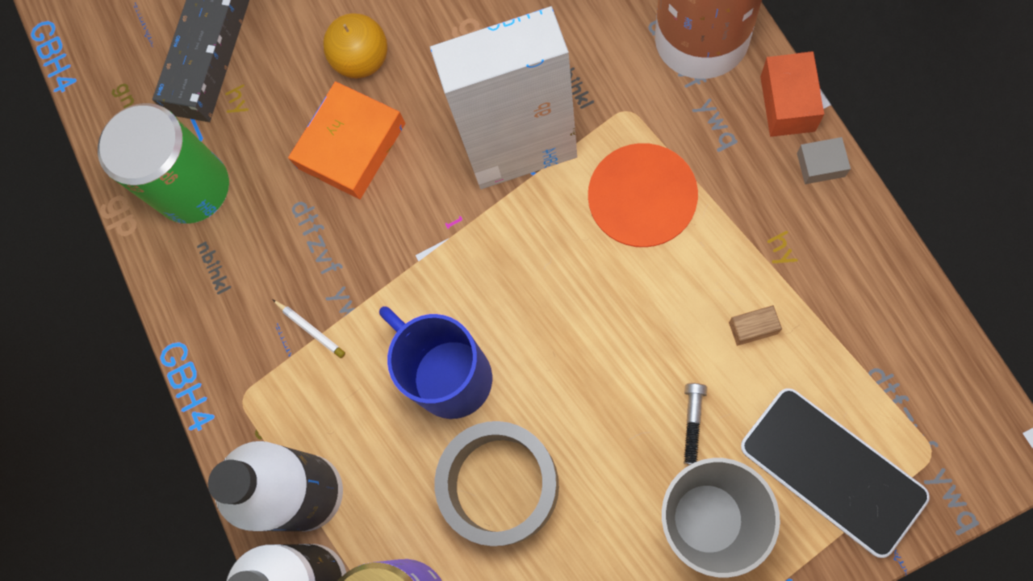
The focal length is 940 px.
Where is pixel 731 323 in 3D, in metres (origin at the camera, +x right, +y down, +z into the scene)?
(0.182, 0.028, 0.797)

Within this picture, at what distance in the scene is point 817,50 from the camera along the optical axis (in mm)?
1785

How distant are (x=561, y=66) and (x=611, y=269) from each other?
0.689 ft

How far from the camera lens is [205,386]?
33.15 inches

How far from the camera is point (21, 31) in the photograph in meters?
1.967

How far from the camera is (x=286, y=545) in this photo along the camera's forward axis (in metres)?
0.712

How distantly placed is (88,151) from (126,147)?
0.156m

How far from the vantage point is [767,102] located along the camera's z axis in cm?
84.8

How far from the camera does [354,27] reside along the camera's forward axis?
85.8cm

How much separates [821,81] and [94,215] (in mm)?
1427

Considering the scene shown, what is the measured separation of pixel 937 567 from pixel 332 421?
116.2 centimetres

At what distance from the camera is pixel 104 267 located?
181.3 cm

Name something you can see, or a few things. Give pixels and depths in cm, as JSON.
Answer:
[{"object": "coaster", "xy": [642, 194], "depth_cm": 84.1}, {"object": "block", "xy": [792, 94], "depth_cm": 82.0}]

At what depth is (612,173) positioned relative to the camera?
0.849 m

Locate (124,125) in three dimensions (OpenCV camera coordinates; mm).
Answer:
(-330, -139, 792)

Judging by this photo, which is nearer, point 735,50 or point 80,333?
point 735,50

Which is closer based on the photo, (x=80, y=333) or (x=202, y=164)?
(x=202, y=164)

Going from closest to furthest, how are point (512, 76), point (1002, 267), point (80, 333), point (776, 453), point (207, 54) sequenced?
1. point (512, 76)
2. point (776, 453)
3. point (207, 54)
4. point (1002, 267)
5. point (80, 333)
